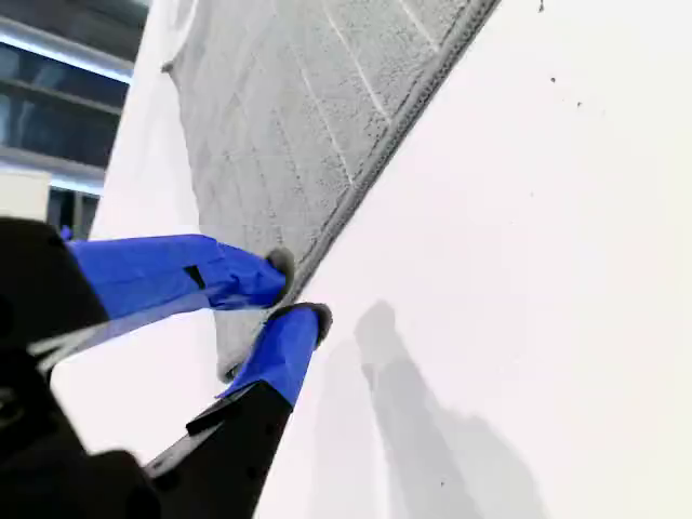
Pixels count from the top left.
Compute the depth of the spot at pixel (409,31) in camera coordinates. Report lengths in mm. 183 mm.
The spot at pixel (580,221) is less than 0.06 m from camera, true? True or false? False.
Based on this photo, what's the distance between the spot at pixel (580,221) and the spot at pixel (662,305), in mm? 28 mm.
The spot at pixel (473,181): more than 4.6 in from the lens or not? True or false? True.
